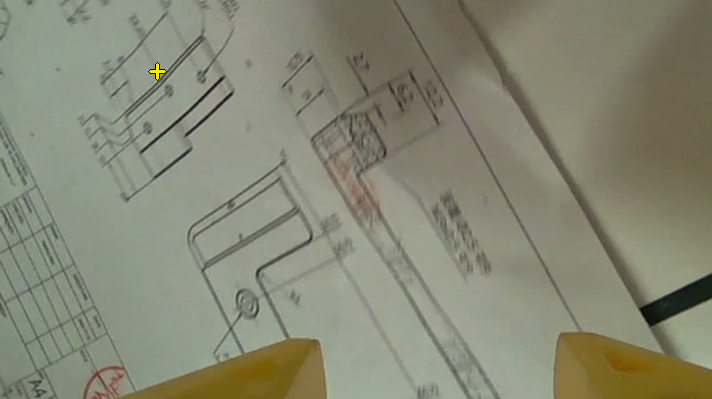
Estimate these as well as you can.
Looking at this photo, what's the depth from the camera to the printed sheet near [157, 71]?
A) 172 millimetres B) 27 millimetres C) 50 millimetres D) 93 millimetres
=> A
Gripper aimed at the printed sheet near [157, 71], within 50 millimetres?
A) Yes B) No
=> B
